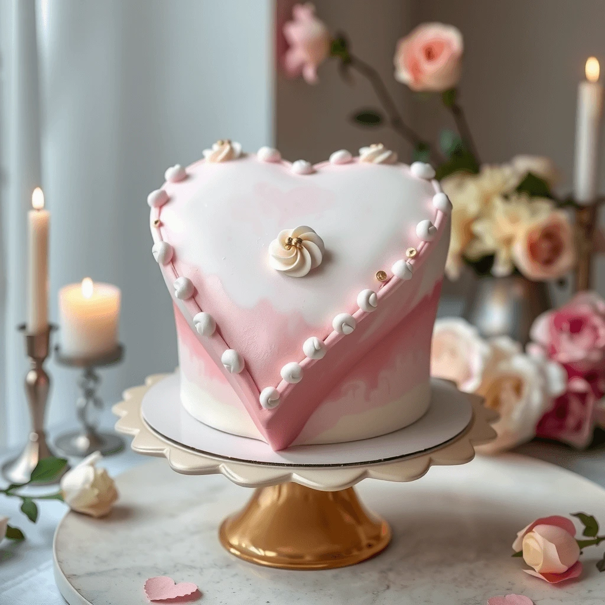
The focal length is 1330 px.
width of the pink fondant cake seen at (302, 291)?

I'd estimate 0.21 meters.

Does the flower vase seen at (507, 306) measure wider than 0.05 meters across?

Yep

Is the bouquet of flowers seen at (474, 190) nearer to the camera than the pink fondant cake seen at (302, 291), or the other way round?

The pink fondant cake sits closer.

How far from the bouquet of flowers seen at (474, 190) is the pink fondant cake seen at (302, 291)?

I'd say 0.46 meters.

